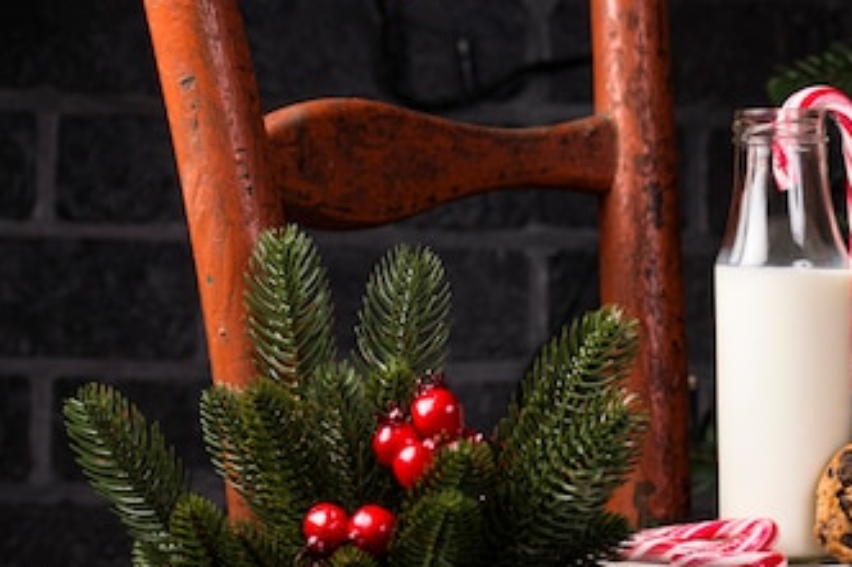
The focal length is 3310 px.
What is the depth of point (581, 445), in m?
1.34
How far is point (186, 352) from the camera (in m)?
2.33
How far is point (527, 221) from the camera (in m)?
2.37
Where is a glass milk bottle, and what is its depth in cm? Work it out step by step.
Position in the image: (781, 329)
Edges: (781, 109), (781, 550)
Apparent span = 550 − 109 = 441 px
Physical span ≈ 19.5 cm
Depth = focal length × physical span ÷ apparent span = 3310 × 19.5 ÷ 441 = 146.4 cm
